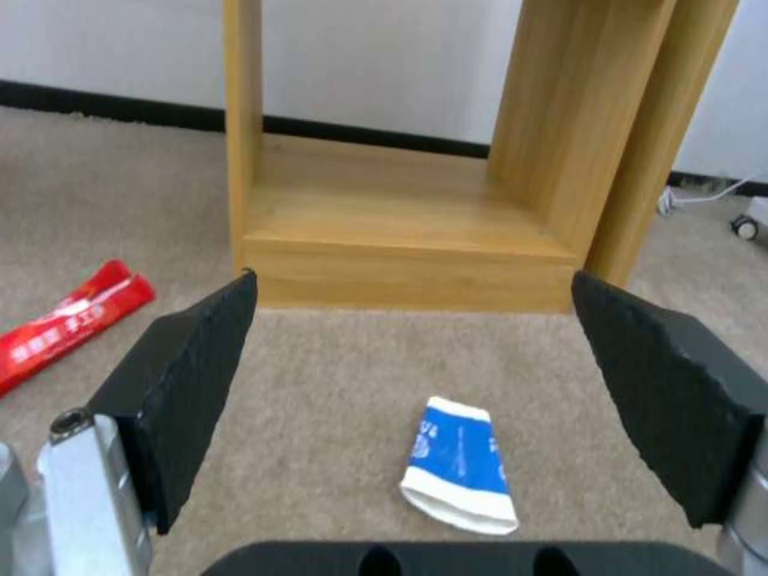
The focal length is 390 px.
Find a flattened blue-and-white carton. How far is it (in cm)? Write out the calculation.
Location: (460, 464)
Opposite edges: (452, 525), (489, 414)
Size in the image = sqrt((489 - 452)**2 + (525 - 414)**2) = 117 px
Physical size ~ 13.3 cm
Distance from the camera = focal length * physical size / size in the image = 390 * 13.3 / 117 = 44.3 cm
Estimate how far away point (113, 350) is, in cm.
51.4
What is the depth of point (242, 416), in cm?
47.9
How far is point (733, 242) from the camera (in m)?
1.151
